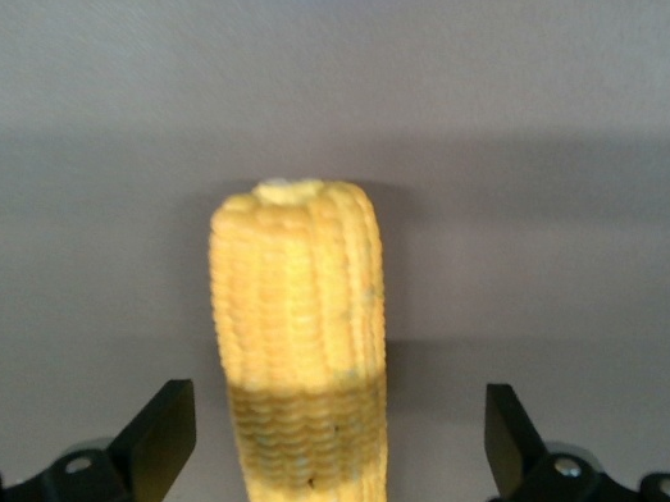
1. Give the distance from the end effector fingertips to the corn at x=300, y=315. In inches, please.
about 2.0 in
